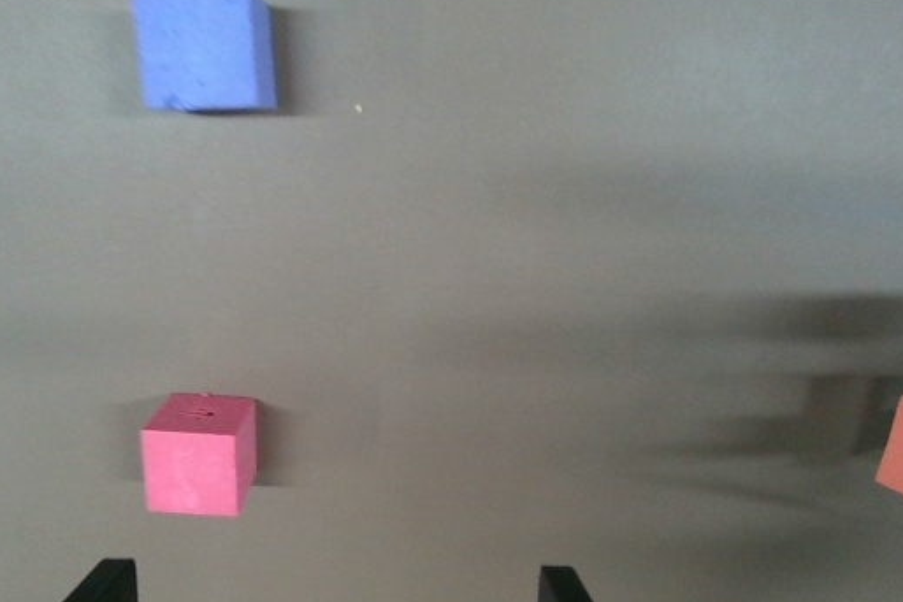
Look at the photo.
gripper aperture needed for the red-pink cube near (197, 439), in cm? 7.3 centimeters.
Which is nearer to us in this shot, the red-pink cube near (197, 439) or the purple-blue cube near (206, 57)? The purple-blue cube.
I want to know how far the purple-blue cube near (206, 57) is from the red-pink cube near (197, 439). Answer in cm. 22.2 centimeters.
